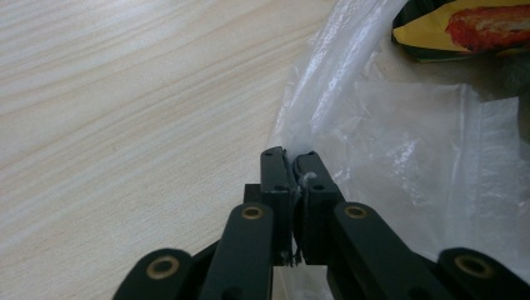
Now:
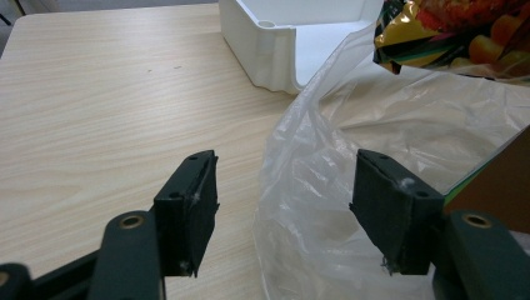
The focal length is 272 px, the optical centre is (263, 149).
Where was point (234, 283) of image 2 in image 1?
hidden
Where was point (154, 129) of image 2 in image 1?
[73, 36]
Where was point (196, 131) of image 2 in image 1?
[145, 28]
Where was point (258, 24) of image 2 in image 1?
out of view
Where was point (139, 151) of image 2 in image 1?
[56, 81]
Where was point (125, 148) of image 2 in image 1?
[31, 78]
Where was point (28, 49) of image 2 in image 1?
out of view
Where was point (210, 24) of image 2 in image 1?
out of view
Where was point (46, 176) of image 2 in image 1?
out of view
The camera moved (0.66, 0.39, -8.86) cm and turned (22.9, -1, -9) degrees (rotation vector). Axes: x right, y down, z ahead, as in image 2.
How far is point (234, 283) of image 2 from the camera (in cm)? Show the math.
In image 1: hidden, so can't triangulate
Depth ≈ 16.7 cm
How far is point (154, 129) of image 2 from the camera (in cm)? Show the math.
In image 1: (73, 36)
Lens distortion: small
Corrected for the turn = (73, 36) rotated by (-22.9, 1, 9) degrees = (107, 126)
Disparity in x = 107 - 154 = -47 px
Pixels from centre = 107 - 263 = -156 px
Depth = (focal length · move right - pixels from centre · move ahead) / disparity = (272 · 0.66 - (-156) · (-8.86)) / (-47) = (179.52 - 1382.16) / (-47) = -1202.64 / (-47) = 25.6 cm
